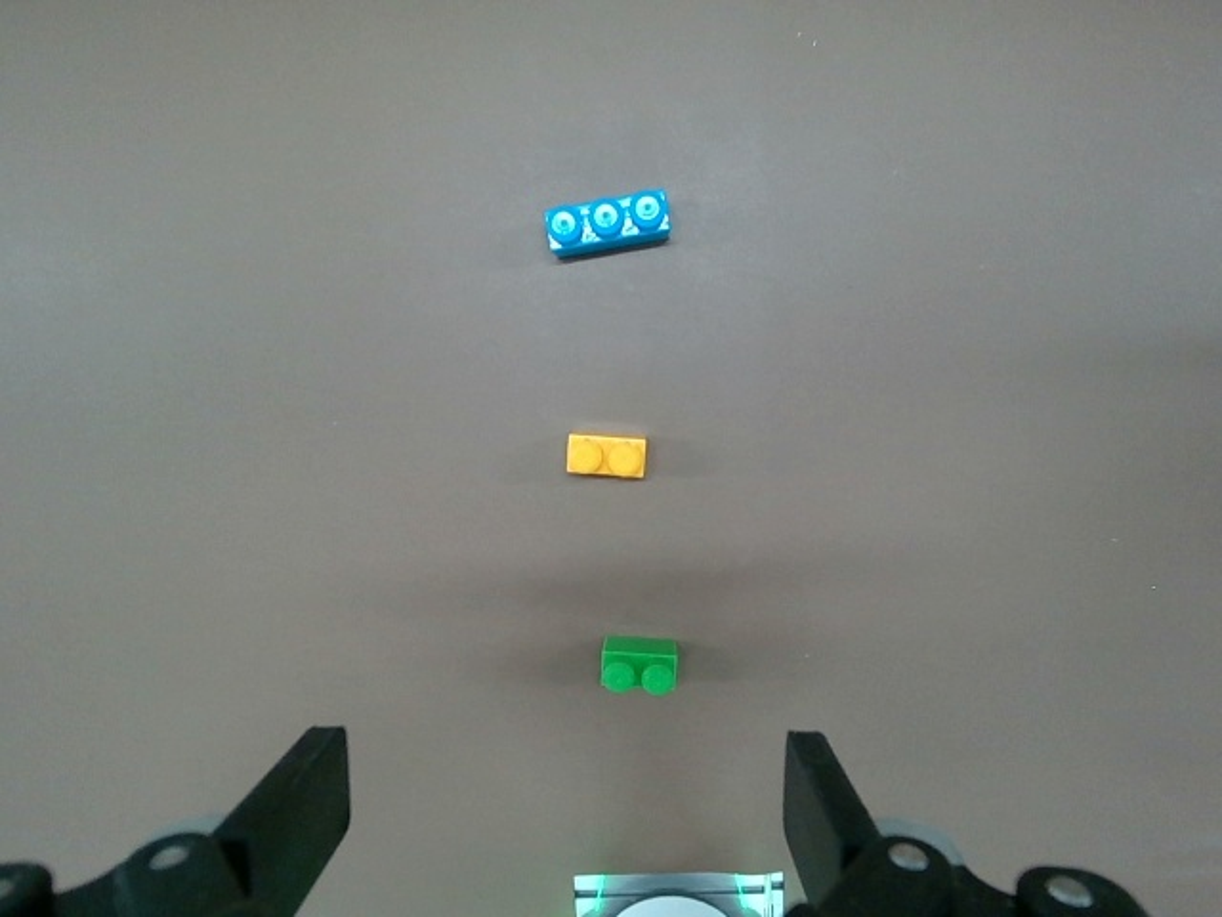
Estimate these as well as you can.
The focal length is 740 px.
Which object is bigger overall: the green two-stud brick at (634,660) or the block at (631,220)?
The block.
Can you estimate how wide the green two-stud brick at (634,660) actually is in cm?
4.1 cm.
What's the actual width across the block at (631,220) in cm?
3.5 cm.
